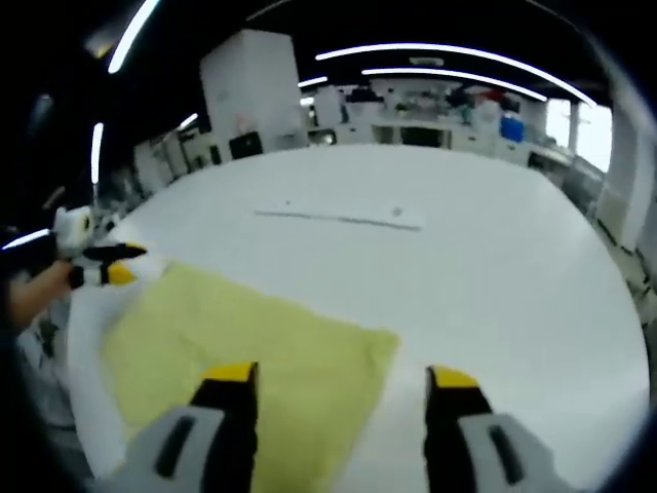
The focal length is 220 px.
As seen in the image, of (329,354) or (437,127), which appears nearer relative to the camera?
(329,354)

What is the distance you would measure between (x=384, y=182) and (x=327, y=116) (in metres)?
2.014

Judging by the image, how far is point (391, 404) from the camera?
12.1 centimetres

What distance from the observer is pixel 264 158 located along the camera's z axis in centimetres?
89.8

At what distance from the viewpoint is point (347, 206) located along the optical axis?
343 millimetres

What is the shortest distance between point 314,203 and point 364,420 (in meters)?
0.337

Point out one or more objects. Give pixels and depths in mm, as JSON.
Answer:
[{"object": "yellow cloth", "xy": [245, 355], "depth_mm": 158}]

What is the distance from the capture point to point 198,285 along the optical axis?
240mm

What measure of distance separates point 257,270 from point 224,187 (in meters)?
0.544

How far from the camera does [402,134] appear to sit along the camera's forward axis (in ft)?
8.169

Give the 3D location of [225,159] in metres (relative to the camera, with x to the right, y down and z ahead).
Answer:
(-1.522, -1.441, 2.385)

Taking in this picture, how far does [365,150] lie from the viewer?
69.0cm

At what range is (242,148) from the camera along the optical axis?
2.072 meters

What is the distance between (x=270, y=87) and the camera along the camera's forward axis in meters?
1.903

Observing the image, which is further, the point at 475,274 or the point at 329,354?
the point at 475,274

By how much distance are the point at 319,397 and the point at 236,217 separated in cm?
37.7

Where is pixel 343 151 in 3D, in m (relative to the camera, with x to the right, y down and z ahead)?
(0.021, -0.425, 0.722)

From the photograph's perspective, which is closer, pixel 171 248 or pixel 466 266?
pixel 466 266
